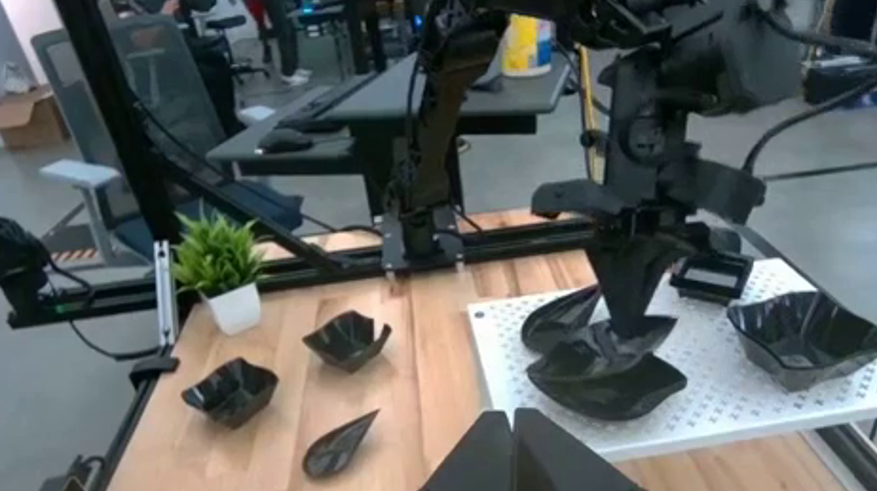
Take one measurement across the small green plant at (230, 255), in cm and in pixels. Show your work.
True size ~ 10.3 cm
Opposite edges: (177, 255), (261, 255)
Size in pixels = 261 - 177 = 84 px
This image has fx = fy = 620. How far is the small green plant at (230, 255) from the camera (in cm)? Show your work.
Distance from the camera = focal length * true size / size in pixels = 620 * 10.3 / 84 = 76.0 cm
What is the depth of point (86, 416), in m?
2.041
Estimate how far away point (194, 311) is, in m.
0.905
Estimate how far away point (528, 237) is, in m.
0.975
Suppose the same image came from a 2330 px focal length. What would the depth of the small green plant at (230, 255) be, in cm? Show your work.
Distance from the camera = focal length * true size / size in pixels = 2330 * 10.3 / 84 = 285.7 cm
